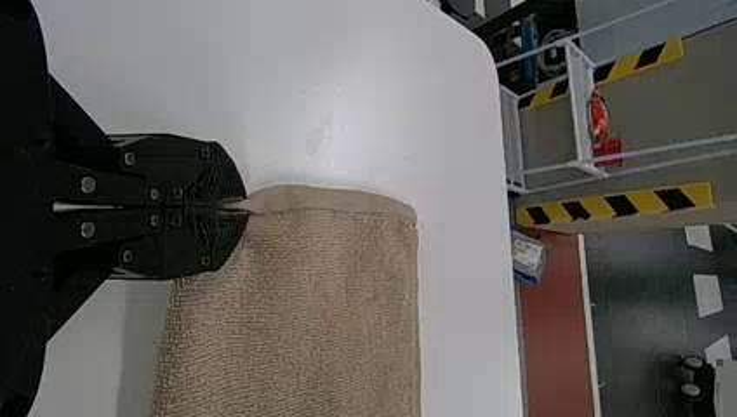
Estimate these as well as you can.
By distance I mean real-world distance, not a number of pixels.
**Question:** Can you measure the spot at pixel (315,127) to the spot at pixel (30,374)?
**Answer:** 0.185 metres

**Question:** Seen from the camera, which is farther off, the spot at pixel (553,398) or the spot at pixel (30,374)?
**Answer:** The spot at pixel (553,398)

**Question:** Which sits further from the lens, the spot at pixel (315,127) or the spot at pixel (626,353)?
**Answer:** The spot at pixel (626,353)

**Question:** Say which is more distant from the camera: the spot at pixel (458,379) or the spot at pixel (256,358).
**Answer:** The spot at pixel (458,379)

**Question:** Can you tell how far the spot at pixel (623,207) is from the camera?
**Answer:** 1.659 metres

